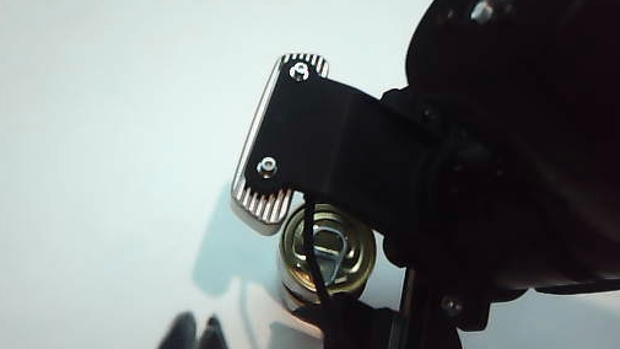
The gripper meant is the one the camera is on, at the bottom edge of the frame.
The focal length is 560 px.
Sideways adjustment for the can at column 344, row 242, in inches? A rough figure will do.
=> 2in right
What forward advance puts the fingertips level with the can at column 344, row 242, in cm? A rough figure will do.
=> 17cm
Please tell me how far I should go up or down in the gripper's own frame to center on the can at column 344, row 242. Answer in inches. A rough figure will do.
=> 5in down
